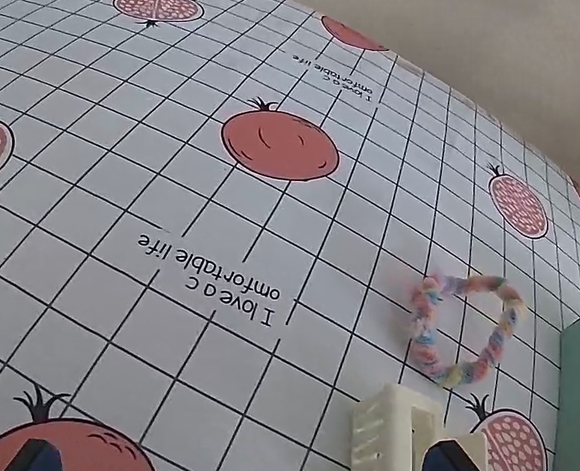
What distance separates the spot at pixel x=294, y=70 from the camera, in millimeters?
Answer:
327 mm
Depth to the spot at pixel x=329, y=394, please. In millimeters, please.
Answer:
181 mm
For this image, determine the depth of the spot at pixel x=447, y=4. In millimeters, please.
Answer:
412 mm
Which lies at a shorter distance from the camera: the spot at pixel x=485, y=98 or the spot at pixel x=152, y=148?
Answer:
the spot at pixel x=152, y=148
